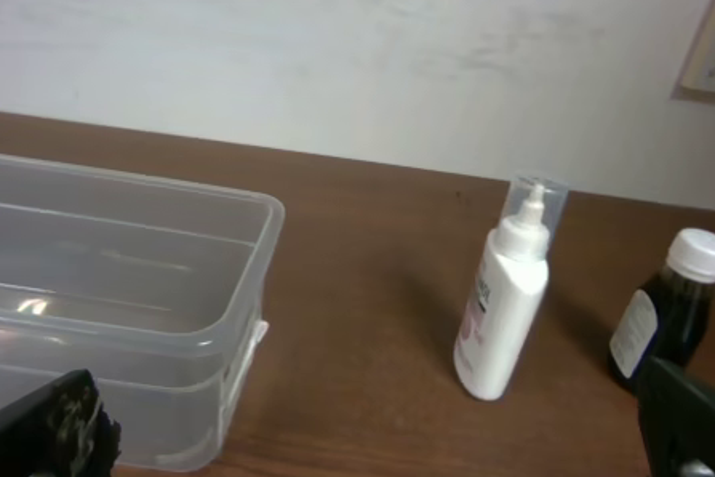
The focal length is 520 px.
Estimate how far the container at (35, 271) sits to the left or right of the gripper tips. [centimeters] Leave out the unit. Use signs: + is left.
+21.5
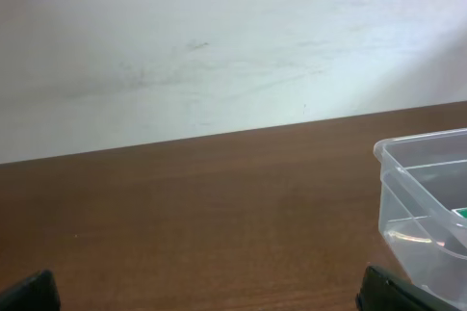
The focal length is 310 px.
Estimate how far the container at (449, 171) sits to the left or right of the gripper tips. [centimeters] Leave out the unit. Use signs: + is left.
-23.5
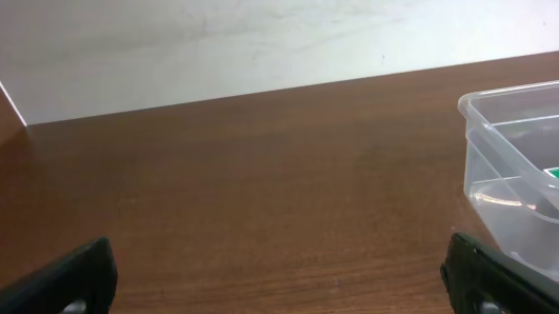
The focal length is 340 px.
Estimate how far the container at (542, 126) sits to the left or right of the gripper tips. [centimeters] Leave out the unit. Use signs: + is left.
-23.4
